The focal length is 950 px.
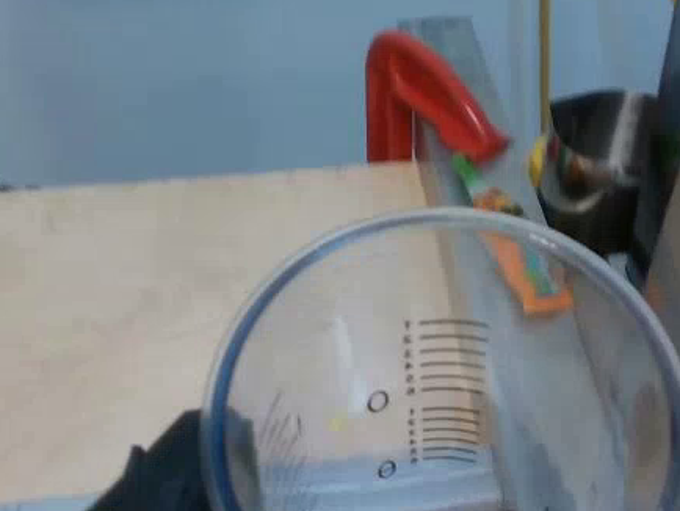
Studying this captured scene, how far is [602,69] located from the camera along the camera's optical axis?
1095 mm

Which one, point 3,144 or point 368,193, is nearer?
point 368,193

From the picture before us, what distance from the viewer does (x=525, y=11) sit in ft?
3.46

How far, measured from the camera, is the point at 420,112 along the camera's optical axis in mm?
560

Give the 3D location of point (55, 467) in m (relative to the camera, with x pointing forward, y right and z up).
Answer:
(0.452, -0.131, -0.098)

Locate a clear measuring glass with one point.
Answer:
(445, 400)

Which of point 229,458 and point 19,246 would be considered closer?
point 229,458

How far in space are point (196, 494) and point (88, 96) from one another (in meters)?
1.06

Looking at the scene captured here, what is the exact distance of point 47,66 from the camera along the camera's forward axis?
3.537ft

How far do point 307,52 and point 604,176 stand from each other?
653 millimetres

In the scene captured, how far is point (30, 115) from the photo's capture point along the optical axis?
1.12m

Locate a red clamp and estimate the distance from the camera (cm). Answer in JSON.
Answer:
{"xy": [422, 94], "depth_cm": 56.0}

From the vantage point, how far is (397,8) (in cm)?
104.6

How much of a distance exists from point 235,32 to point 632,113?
0.66 m

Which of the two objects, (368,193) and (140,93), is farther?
(140,93)

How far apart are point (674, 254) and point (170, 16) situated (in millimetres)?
798

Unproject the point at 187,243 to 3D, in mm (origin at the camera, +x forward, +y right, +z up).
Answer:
(567, -89, 7)

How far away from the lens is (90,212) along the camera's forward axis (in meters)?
0.59

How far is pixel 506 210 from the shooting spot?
477mm
